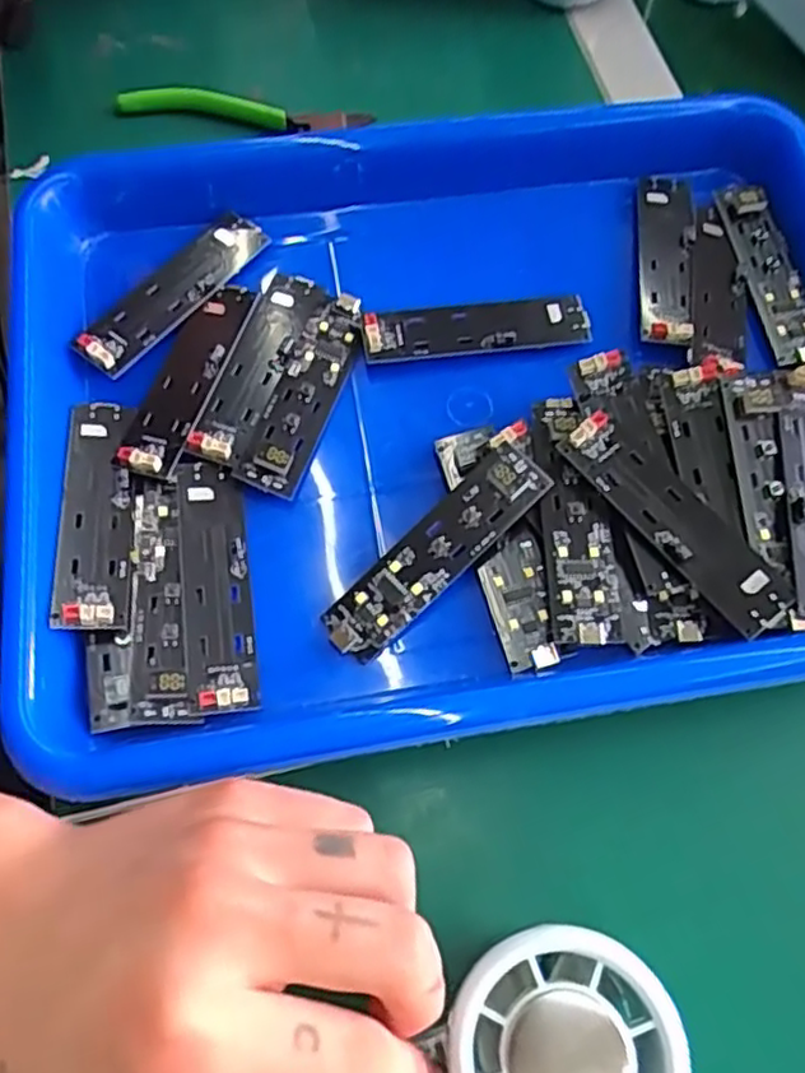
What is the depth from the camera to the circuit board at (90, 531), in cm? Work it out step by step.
Edges: (106, 403), (87, 631)
Actual size across the line of sight ≈ 8.0 cm
Size in the image = √((106 − 87)² + (631 − 403)²) = 229 px
Focal length ≈ 800 px
Depth = focal length × actual size / size in the image = 800 × 8.0 / 229 = 27.9 cm
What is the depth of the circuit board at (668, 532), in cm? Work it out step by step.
Edges: (578, 424), (779, 623)
Actual size across the line of sight ≈ 9.6 cm
Size in the image = √((779 − 578)² + (623 − 424)²) = 283 px
Depth = focal length × actual size / size in the image = 800 × 9.6 / 283 = 27.1 cm
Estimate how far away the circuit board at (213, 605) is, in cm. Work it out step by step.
Edges: (205, 463), (224, 714)
Actual size across the line of sight ≈ 8.7 cm
Size in the image = √((224 − 205)² + (714 − 463)²) = 252 px
Depth = focal length × actual size / size in the image = 800 × 8.7 / 252 = 27.6 cm
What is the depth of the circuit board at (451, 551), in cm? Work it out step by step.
Edges: (337, 651), (531, 458)
Actual size across the line of sight ≈ 9.5 cm
Size in the image = √((531 − 337)² + (651 − 458)²) = 274 px
Depth = focal length × actual size / size in the image = 800 × 9.5 / 274 = 27.7 cm
